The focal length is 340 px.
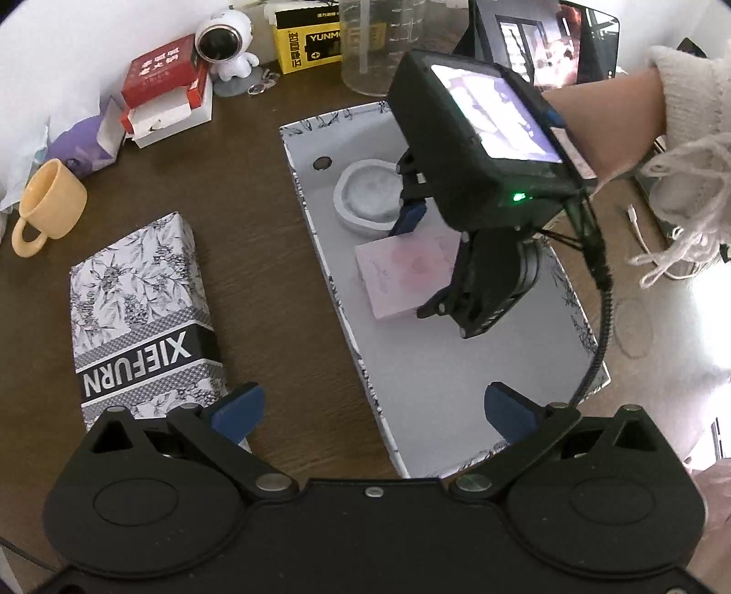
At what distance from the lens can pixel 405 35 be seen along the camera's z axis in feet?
0.947

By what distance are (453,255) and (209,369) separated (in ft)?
0.713

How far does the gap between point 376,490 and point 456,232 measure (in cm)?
26.5

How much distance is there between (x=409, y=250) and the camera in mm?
288

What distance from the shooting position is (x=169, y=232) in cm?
25.6

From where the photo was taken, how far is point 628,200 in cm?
33.4

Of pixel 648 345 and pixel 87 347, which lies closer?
pixel 87 347

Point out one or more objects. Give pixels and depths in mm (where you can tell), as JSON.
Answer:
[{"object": "white open box", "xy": [438, 392], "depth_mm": 259}, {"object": "floral box lid", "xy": [141, 315], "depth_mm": 234}, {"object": "round grey dish", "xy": [368, 196], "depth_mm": 289}, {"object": "tablet", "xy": [548, 41], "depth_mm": 280}, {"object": "yellow cup", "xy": [50, 201]}, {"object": "pink eyeshadow palette box", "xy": [402, 273], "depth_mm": 281}]

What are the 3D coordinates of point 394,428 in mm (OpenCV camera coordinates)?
(16, 92, 248)

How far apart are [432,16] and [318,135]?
0.692ft

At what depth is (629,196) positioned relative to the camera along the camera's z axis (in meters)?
0.337

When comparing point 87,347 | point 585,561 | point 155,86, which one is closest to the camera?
point 585,561

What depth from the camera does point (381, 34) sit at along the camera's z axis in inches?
11.31

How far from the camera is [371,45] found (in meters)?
0.301

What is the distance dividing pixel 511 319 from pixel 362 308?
0.417ft

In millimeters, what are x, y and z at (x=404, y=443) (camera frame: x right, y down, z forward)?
(23, 104, 246)

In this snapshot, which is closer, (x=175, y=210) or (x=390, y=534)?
(x=390, y=534)

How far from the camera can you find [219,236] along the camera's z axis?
11.69 inches
